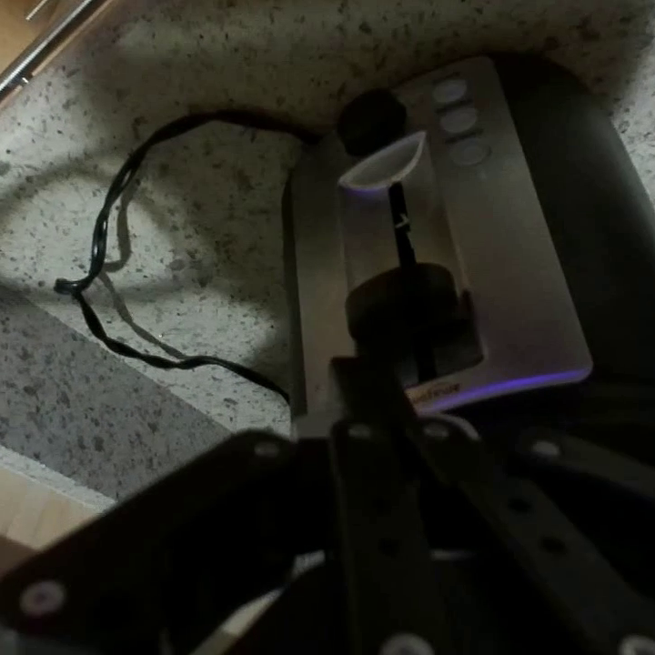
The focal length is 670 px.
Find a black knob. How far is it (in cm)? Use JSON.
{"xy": [370, 125], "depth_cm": 27.4}
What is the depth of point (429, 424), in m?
0.13
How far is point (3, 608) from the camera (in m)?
0.08
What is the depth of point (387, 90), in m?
0.31
